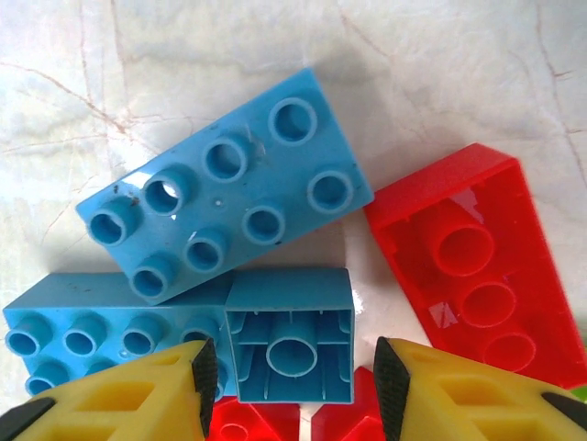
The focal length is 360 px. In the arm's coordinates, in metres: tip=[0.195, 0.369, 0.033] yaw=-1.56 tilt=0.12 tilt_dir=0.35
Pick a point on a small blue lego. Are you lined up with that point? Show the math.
Small blue lego: at (292, 313)
Spot straight below the gripper: (295, 357)
Gap right in the image ≈ -0.001 m
Gap up in the image ≈ 0.009 m
Image right, in the arm's axes = (cos(yaw), sin(yaw)) = (cos(-1.56), sin(-1.56)) = (0.011, -1.000)
Image up, in the arm's axes = (-sin(yaw), cos(yaw)) = (1.000, 0.011)
Move = gap right × image right + gap up × image up = -0.001 × (0.011, -1.000) + 0.009 × (1.000, 0.011) = (0.009, 0.001) m
New position = tip + move = (0.195, 0.369) + (0.009, 0.001) = (0.204, 0.370) m
Length of the move = √(0.009² + 0.001²) = 0.009 m
Lined up (within 0.02 m)? 0.009 < 0.02, so yes
